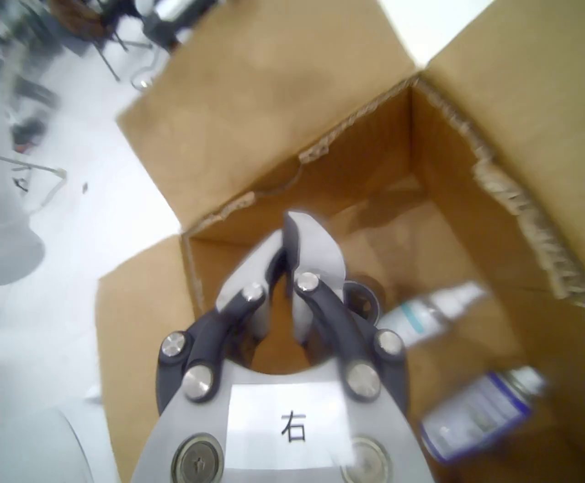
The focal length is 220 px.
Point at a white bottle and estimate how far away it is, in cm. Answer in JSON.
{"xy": [423, 317], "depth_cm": 20.8}
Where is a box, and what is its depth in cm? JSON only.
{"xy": [449, 173], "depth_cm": 15.5}
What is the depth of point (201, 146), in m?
0.182
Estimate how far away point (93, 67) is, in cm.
270.0
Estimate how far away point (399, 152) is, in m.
0.204
